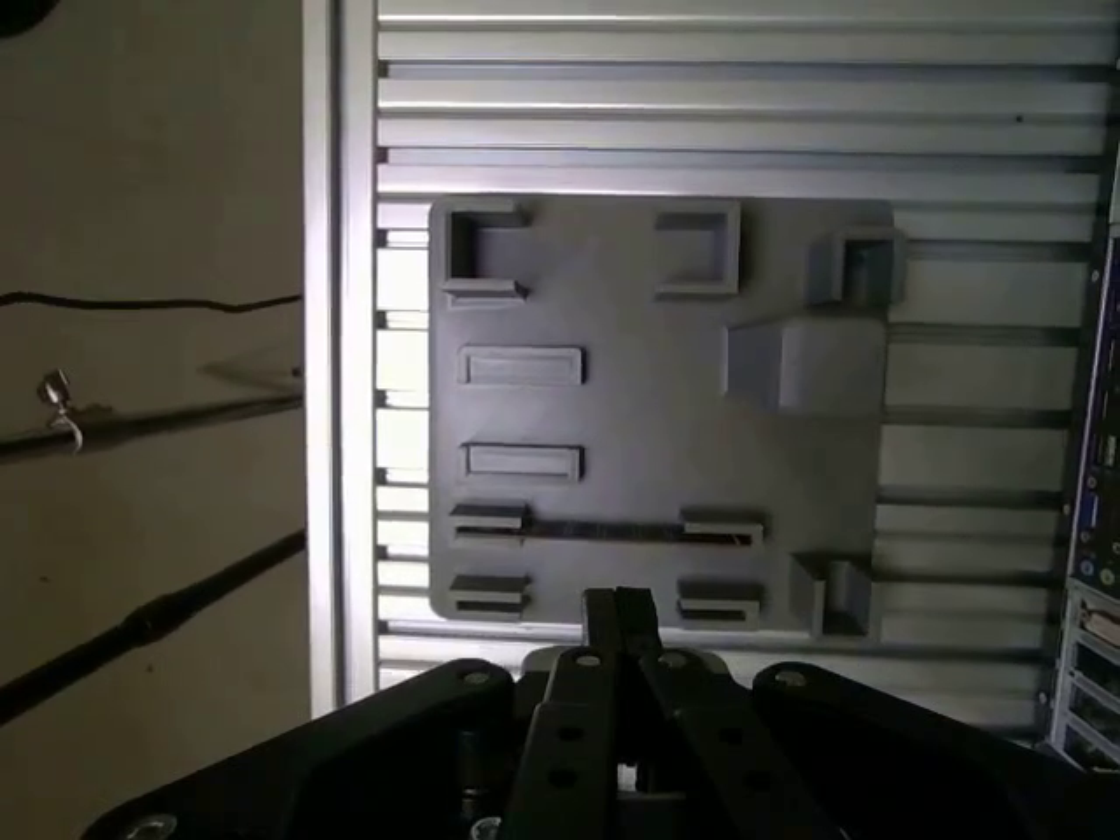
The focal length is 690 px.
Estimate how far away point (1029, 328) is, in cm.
32.3
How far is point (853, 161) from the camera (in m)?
0.32
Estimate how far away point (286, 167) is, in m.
1.14
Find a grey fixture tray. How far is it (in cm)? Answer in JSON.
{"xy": [655, 412], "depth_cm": 33.2}
